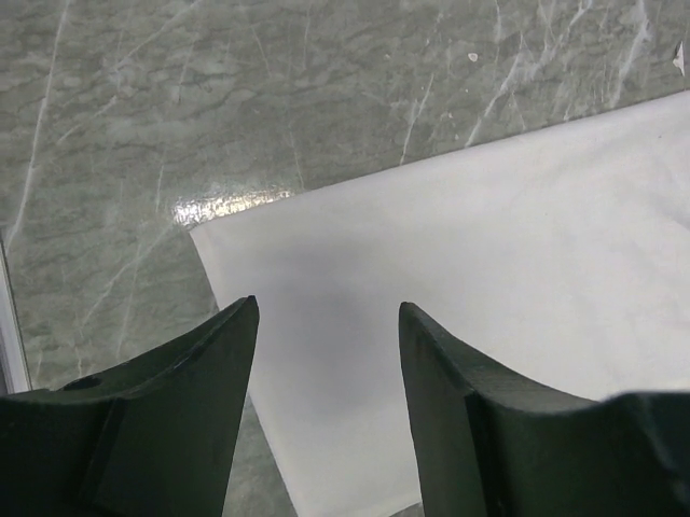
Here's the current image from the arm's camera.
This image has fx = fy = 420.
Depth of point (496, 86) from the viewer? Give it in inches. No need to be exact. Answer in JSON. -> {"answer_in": 12}
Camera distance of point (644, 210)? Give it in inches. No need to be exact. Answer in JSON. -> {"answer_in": 13}
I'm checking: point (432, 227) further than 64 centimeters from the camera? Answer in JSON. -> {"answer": false}
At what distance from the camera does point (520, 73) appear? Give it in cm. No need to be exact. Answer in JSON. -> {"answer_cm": 31}
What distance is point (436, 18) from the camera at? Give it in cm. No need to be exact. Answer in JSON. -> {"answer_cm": 30}
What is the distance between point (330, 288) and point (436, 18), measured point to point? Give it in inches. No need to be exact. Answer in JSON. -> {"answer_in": 8}
